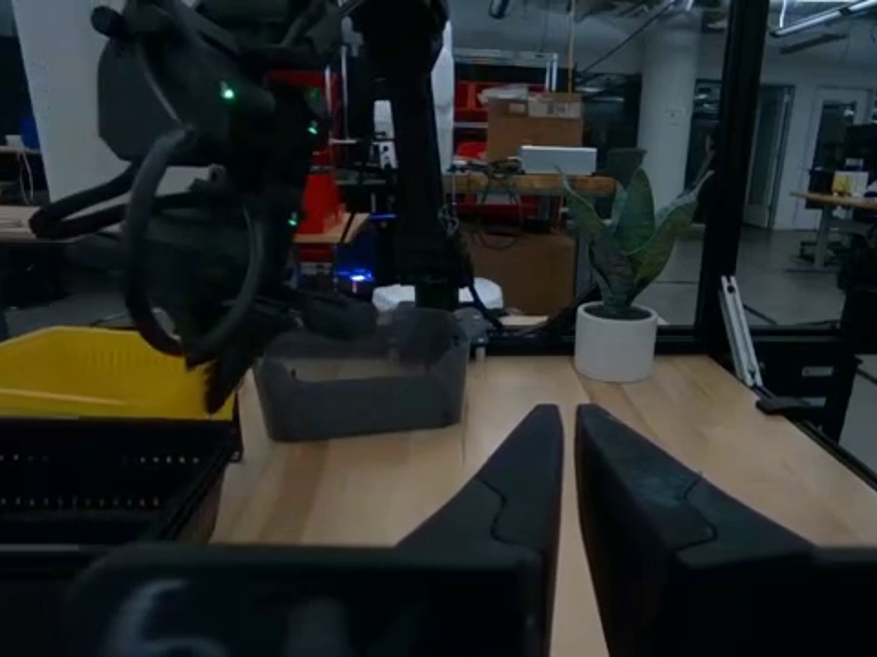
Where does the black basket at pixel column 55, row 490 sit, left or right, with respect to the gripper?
Left
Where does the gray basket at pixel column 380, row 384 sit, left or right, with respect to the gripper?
Left
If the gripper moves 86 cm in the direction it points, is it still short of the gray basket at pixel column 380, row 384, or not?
No
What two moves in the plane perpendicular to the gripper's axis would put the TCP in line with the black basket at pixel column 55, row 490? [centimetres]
29.6 cm left, then 15.6 cm down
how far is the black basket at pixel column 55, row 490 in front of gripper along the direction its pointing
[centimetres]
20.6 cm
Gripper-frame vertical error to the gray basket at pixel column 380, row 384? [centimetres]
16.8 cm down
